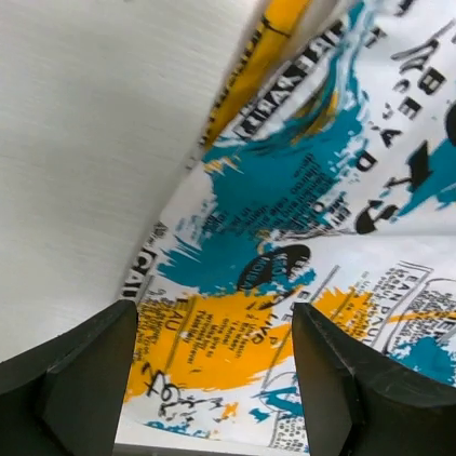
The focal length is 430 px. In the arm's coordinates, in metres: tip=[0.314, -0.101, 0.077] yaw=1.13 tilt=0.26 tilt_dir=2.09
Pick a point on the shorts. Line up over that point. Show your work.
Shorts: at (344, 162)
Going straight down, the gripper lands at: (201, 219)
Gap right in the image ≈ 0.061 m
Gap up in the image ≈ 0.028 m
Image right, in the arm's axes = (cos(yaw), sin(yaw)) = (cos(1.13), sin(1.13)) = (0.427, 0.904)
Image up, in the arm's axes = (-sin(yaw), cos(yaw)) = (-0.904, 0.427)
Move = gap right * image right + gap up * image up = 0.061 * (0.427, 0.904) + 0.028 * (-0.904, 0.427) = (0.001, 0.067) m
Target = tip + move = (0.314, -0.101) + (0.001, 0.067) = (0.315, -0.034) m
Length of the move = sqrt(0.001^2 + 0.067^2) = 0.067 m
Lined up before the move (within 0.02 m)? 0.067 >= 0.02, so no
